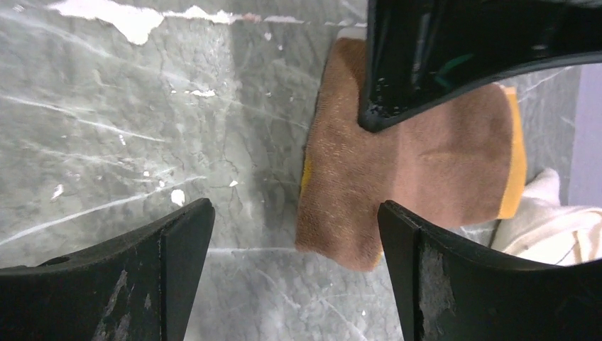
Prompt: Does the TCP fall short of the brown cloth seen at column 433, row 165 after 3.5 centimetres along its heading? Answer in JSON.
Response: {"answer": true}

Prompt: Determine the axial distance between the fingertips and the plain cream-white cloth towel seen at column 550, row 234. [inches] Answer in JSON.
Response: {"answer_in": 2.6}

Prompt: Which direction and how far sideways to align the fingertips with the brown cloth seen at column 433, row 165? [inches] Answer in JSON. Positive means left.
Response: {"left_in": -4.1}

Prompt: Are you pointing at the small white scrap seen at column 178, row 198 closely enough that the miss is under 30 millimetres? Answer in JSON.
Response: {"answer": false}

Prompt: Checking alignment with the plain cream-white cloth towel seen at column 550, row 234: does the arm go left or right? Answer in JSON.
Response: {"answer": "right"}

